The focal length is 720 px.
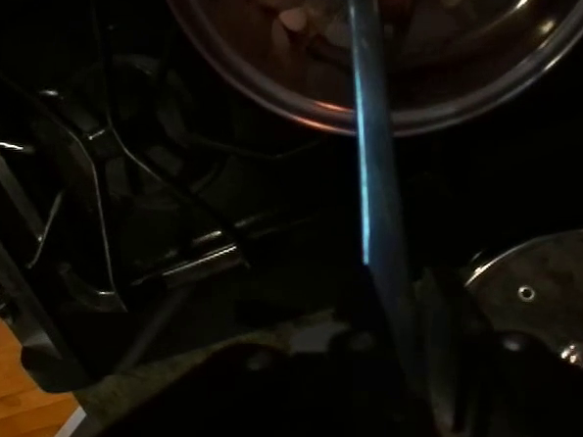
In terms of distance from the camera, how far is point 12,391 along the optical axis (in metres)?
2.043

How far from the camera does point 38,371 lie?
24.41 inches

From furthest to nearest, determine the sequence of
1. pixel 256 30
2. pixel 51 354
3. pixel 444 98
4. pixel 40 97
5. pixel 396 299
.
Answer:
pixel 51 354 → pixel 40 97 → pixel 256 30 → pixel 444 98 → pixel 396 299

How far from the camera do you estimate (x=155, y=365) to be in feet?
1.912

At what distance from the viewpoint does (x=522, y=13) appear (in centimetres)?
34.1

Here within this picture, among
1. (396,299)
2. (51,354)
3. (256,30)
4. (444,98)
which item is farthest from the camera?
(51,354)

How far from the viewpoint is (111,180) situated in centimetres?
47.0

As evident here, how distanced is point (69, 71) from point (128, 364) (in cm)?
25.4

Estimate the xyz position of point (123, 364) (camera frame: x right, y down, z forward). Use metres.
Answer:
(-0.139, 0.122, 0.587)

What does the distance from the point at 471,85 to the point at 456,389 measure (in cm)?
19.0

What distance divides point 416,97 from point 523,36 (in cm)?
5.2

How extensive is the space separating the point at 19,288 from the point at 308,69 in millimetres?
340

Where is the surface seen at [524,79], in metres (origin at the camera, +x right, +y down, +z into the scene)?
(0.090, -0.053, 0.283)

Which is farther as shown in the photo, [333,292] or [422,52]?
[333,292]

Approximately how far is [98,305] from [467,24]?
320 mm

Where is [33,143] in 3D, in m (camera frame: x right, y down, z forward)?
(-0.171, -0.050, 0.473)

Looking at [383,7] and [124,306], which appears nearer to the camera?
[383,7]

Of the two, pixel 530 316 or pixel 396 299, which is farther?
pixel 530 316

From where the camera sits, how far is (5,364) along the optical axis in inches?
78.83

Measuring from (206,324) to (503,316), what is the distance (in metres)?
0.213

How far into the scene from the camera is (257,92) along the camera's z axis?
0.977 feet

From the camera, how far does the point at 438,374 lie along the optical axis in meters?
0.151

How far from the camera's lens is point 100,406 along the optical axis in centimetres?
63.1
